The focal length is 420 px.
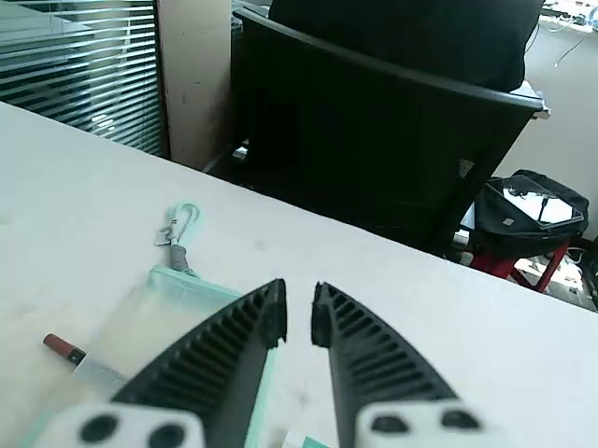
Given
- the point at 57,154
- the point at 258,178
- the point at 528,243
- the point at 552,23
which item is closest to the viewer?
the point at 57,154

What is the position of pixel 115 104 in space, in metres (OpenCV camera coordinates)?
(-0.475, -0.298, 1.045)

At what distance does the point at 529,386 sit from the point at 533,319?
107 millimetres

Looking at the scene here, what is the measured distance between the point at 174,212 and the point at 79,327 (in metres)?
0.186

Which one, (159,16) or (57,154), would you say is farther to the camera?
(159,16)

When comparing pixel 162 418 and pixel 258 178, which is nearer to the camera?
pixel 162 418

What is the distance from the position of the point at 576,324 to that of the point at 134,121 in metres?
1.066

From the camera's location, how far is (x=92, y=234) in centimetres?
43.2

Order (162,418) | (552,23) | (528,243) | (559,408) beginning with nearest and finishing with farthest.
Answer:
1. (162,418)
2. (559,408)
3. (528,243)
4. (552,23)

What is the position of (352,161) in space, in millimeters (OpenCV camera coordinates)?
(76, -105, 707)

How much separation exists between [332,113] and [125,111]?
0.661m

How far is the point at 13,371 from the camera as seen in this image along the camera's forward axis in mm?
294

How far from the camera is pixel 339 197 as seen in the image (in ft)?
2.480

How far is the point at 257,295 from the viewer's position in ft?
0.423

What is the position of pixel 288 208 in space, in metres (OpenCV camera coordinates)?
(-0.026, -0.021, 0.557)

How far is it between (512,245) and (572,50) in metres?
1.121

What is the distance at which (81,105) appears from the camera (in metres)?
0.957

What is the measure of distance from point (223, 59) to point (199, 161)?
34.2 centimetres

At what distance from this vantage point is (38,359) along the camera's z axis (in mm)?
306

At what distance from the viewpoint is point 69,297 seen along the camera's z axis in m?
0.360

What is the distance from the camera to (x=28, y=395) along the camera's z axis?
282 millimetres

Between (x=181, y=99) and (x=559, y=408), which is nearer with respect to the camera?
(x=559, y=408)

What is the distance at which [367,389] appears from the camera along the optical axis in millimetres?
87
